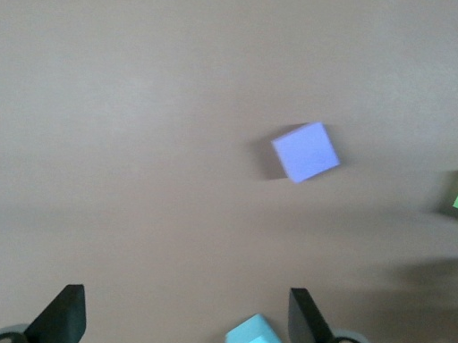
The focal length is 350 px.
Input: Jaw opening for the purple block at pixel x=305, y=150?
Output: Looks like 6.5 centimeters.
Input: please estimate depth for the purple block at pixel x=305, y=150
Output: Looks like 43.4 centimeters.
